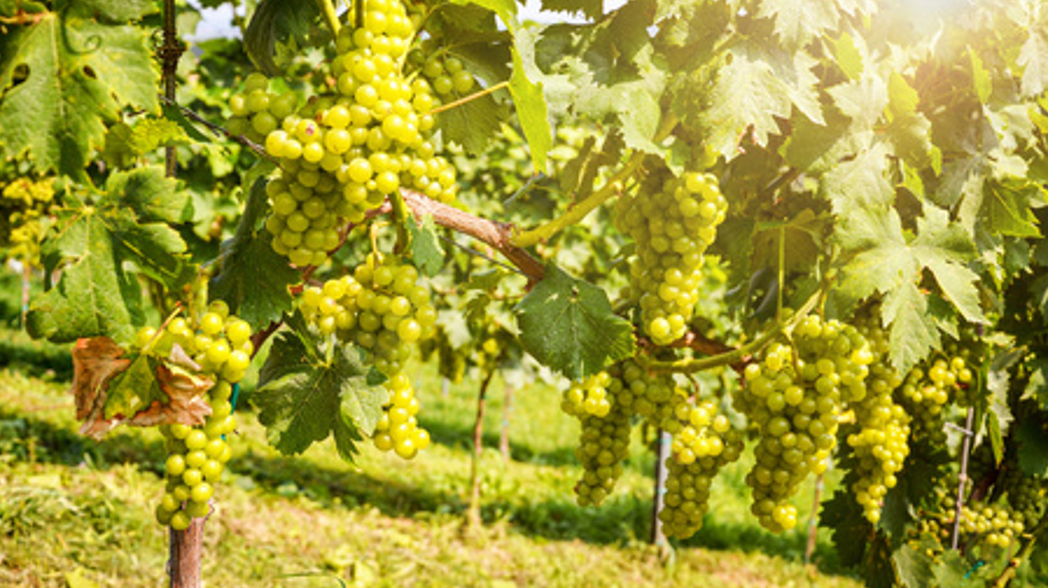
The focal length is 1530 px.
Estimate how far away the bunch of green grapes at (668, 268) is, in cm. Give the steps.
Opposite edges: (707, 171), (652, 342)
True size ≈ 14.1 cm
Apparent size = √((707 - 652)² + (342 - 171)²) = 180 px
Depth = focal length × true size / apparent size = 1530 × 14.1 / 180 = 119.8 cm
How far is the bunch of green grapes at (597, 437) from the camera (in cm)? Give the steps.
Opposite edges: (588, 377), (605, 499)
True size ≈ 10.2 cm
Apparent size = √((605 - 588)² + (499 - 377)²) = 123 px
Depth = focal length × true size / apparent size = 1530 × 10.2 / 123 = 126.9 cm
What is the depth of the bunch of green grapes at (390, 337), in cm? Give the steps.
Opposite edges: (330, 278), (426, 448)
True size ≈ 13.4 cm
Apparent size = √((426 - 330)² + (448 - 278)²) = 195 px
Depth = focal length × true size / apparent size = 1530 × 13.4 / 195 = 105.1 cm
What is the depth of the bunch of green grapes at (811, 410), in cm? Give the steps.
Opposite edges: (855, 328), (752, 514)
True size ≈ 16.9 cm
Apparent size = √((855 - 752)² + (514 - 328)²) = 213 px
Depth = focal length × true size / apparent size = 1530 × 16.9 / 213 = 121.4 cm
